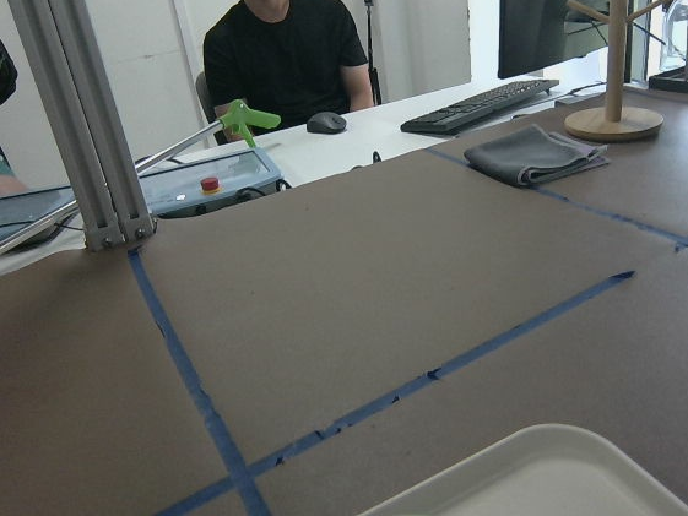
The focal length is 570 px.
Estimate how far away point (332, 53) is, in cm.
172.8
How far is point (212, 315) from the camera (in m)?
0.460
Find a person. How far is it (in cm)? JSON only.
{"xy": [281, 52], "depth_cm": 167.7}
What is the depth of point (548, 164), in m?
0.651
